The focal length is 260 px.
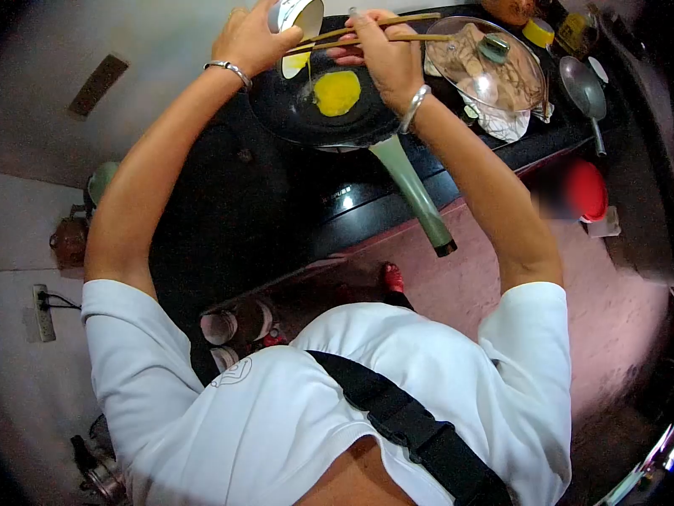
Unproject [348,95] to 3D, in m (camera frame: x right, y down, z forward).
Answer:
(0.023, -0.318, 0.456)

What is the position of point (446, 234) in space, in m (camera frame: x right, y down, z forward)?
(0.146, -0.024, 0.325)

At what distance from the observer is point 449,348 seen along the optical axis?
196 mm

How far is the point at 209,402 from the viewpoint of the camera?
0.166 metres

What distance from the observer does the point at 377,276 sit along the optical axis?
4.181ft

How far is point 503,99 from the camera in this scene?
430 millimetres

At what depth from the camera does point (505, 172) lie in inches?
7.76

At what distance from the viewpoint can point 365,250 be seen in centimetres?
125.4

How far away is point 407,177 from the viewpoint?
0.347m

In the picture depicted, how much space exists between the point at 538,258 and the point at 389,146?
0.257 meters

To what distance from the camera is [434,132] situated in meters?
0.212

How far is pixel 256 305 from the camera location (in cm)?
101.8

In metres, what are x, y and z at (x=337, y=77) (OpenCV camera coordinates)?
(0.000, -0.367, 0.452)
